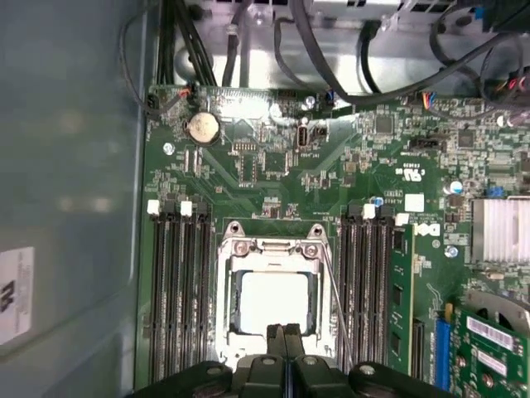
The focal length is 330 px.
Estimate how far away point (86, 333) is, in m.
0.159
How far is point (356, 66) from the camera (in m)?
0.241
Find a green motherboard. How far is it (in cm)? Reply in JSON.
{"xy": [374, 186], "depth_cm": 22.5}
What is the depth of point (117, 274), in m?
0.192
